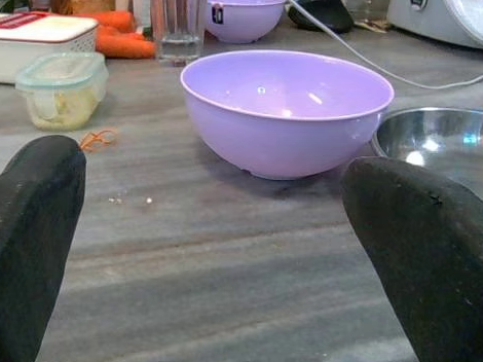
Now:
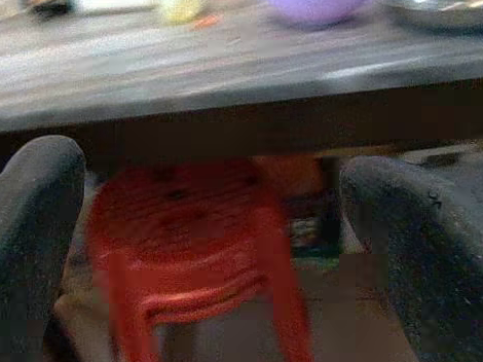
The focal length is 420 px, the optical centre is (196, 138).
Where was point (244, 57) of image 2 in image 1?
[156, 256]
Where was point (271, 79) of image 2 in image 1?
[211, 359]
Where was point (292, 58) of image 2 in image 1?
[243, 278]
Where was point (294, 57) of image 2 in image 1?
[247, 275]
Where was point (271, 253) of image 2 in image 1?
out of view
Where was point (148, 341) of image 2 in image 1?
out of view
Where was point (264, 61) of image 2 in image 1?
[194, 278]
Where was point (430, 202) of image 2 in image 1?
on the gripper
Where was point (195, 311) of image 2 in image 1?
out of view
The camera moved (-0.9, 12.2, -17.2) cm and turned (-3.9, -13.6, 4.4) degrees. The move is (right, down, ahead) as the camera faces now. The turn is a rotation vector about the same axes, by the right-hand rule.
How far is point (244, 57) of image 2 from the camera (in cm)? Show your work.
Same point in image 1: (156, 256)
Lens distortion: small
With the camera's turn undone = (156, 256) rotated by (3.9, 13.6, -4.4) degrees = (264, 225)
Shift in y = 225 − 57 = 168 px
Pixels from centre = 225 − 138 = 87 px
Depth = (focal length × move down − pixels from centre × move ahead) / shift = (420 × 12.2 − 87 × (-17.2)) / 168 = (5124 − (-1496.4)) / 168 = 6620.4 / 168 = 39.4 cm
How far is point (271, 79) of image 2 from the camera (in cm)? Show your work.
Same point in image 1: (211, 359)
Lens distortion: small
With the camera's turn undone = (211, 359) rotated by (3.9, 13.6, -4.4) degrees = (328, 326)
Shift in y = 326 − 79 = 247 px
Pixels from centre = 326 − 138 = 188 px
Depth = (focal length × move down − pixels from centre × move ahead) / shift = (420 × 12.2 − 188 × (-17.2)) / 247 = (5124 − (-3233.6)) / 247 = 8357.6 / 247 = 33.8 cm
